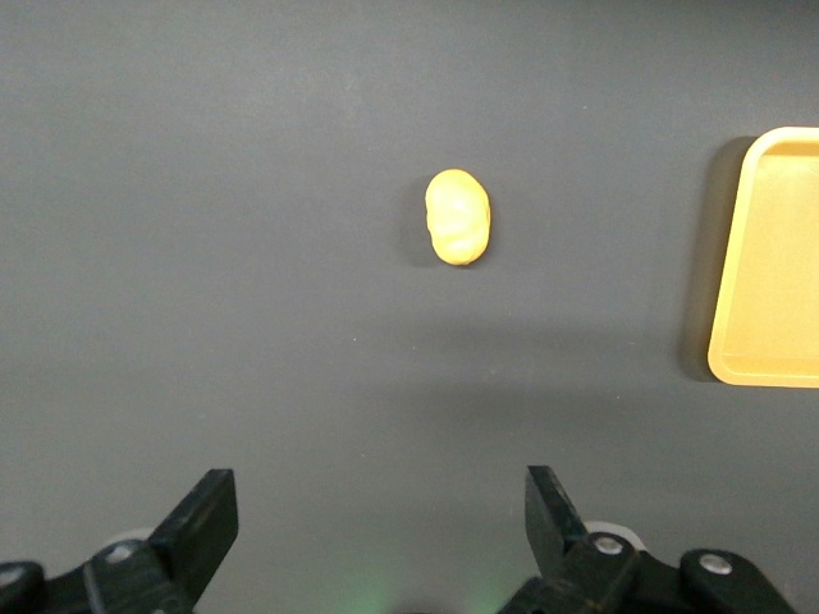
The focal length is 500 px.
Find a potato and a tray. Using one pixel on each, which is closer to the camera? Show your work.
Potato: pixel (458, 216), depth: about 47.1 cm
Tray: pixel (768, 255), depth: about 51.9 cm
Compare the depths: 47.1 < 51.9
Answer: potato
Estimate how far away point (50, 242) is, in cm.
54.3
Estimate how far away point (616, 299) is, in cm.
54.2
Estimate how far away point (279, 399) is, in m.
0.582
